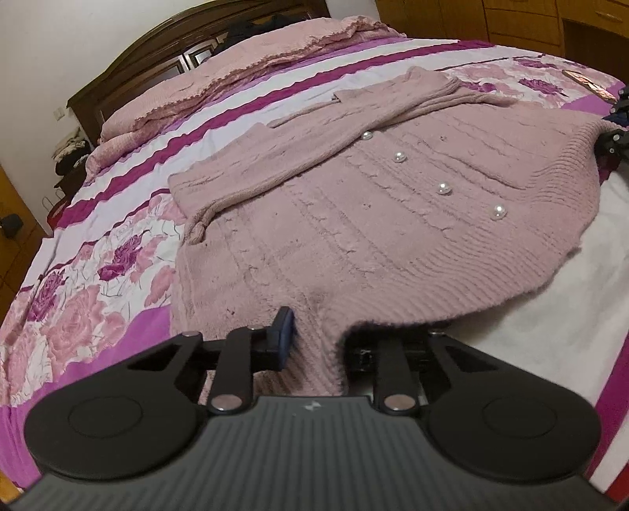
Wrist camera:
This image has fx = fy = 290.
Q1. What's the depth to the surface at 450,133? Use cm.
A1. 28.8

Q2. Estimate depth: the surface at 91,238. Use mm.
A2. 425

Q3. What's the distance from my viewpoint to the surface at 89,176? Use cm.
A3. 97.6

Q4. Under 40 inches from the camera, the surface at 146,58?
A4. Nope

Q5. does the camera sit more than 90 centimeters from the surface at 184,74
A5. Yep

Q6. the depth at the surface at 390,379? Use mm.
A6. 70

